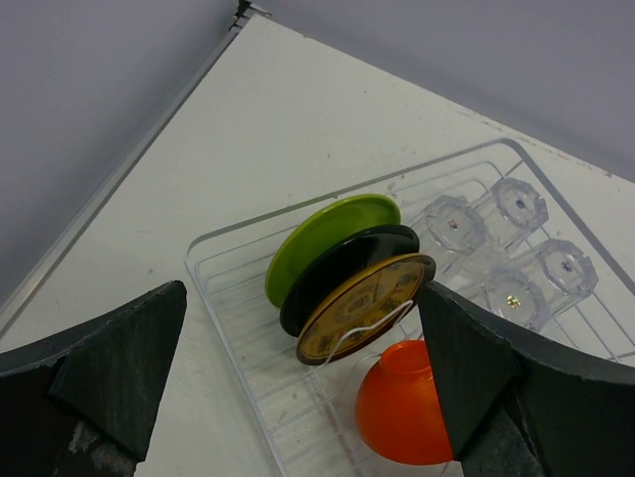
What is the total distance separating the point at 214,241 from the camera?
0.44 metres

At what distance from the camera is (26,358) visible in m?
0.08

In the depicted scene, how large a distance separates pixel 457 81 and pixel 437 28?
96 millimetres

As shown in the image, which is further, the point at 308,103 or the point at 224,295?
the point at 308,103

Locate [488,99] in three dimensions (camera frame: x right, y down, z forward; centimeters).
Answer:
(28.9, -23.4, 67.1)

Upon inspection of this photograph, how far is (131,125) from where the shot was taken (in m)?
0.49

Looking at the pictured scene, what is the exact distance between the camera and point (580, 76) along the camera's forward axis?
1.942 ft

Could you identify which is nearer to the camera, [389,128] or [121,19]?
[121,19]

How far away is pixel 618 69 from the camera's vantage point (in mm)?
568

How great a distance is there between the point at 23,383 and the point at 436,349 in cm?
11.0

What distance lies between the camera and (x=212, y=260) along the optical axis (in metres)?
0.43

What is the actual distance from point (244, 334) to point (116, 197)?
21.1 cm

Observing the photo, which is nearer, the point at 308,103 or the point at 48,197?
the point at 48,197

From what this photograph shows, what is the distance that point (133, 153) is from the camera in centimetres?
47.7

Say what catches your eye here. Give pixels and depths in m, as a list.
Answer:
- bowl [401, 406]: 0.297 m
- plates [329, 236]: 0.328 m

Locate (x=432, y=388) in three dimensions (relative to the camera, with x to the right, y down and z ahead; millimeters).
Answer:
(87, 113, 298)

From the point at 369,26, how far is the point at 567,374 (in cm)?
68.1

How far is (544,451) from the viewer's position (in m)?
0.07
